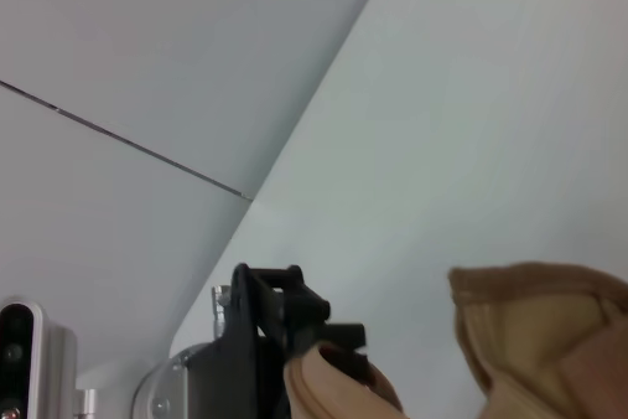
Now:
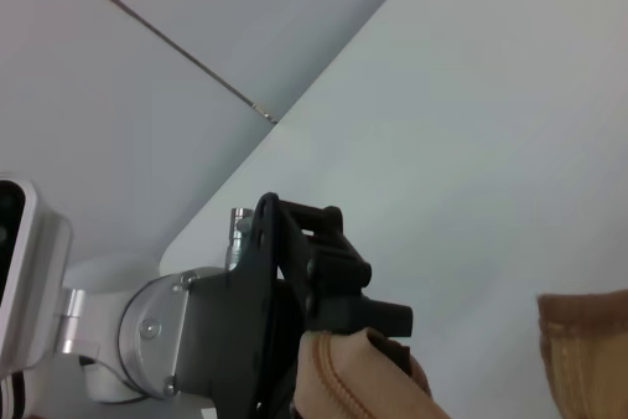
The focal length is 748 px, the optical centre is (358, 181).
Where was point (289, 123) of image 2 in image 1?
[262, 198]
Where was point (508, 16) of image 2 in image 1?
[434, 63]
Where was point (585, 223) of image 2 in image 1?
[527, 235]
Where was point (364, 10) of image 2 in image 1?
[312, 81]
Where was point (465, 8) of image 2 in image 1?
[396, 62]
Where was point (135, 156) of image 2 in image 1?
[127, 258]
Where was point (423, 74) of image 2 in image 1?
[371, 130]
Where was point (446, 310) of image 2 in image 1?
[425, 340]
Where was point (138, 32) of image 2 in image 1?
[107, 145]
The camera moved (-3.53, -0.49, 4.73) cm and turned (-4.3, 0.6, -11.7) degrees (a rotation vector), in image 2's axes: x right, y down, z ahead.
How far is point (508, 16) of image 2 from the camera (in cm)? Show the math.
Match in image 1: (434, 63)
Lens distortion: small
Corrected for the turn = (434, 63) rotated by (4.3, -0.6, 11.7) degrees = (456, 23)
Parallax in x = 456 − 508 = -52 px
Pixels from centre = 456 − 358 = 98 px
Depth = (focal length × move right − pixels from centre × move ahead) ÷ parallax = (748 × (-3.53) − 98 × 4.73) ÷ (-52) = (-2640.44 − 463.54) ÷ (-52) = -3103.98 ÷ (-52) = 59.7 cm
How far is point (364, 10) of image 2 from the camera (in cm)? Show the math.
Match in image 1: (312, 81)
Lens distortion: small
Corrected for the turn = (312, 81) rotated by (4.3, -0.6, 11.7) degrees = (331, 15)
Parallax in x = 331 − 364 = -33 px
Pixels from centre = 331 − 358 = -27 px
Depth = (focal length × move right − pixels from centre × move ahead) ÷ parallax = (748 × (-3.53) − (-27) × 4.73) ÷ (-33) = (-2640.44 − (-127.71)) ÷ (-33) = -2512.73 ÷ (-33) = 76.1 cm
